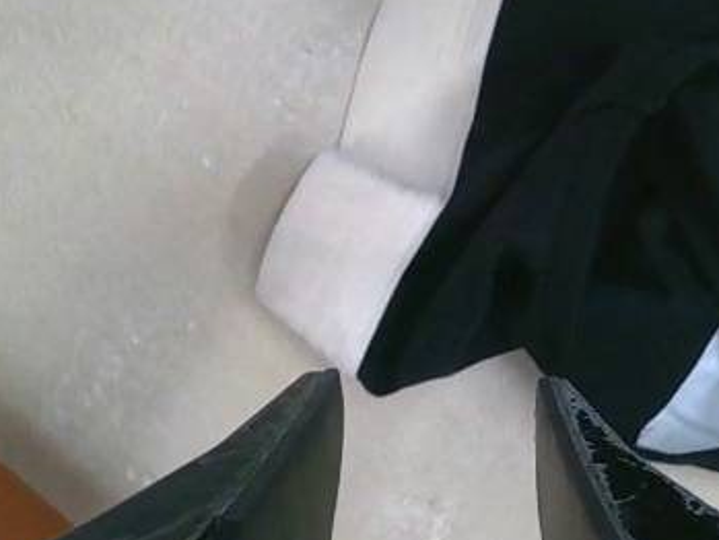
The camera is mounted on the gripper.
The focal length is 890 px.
Please report the distance between the lens and the spot at pixel (97, 52). It's roughly 24.5 cm from the lens.
Estimate the distance that separates the spot at pixel (546, 328) and the spot at pixel (645, 29). Around 9.7 cm, point to point.
Find the distance between the spot at pixel (375, 174) and the camera. Looks like 23.6 cm.
For the log: distance between the spot at pixel (431, 141) and the spot at pixel (97, 52)? 9.2 cm or so.
How far into the scene is the spot at pixel (711, 291), counting from the camera? 24.9 cm.
Distance, the spot at pixel (250, 81) to the spot at pixel (375, 174)? Approximately 4.6 cm.
Check whether the distance from the camera to the spot at pixel (250, 81) is below 40 cm. Write 1 for yes and 0 for no. 1
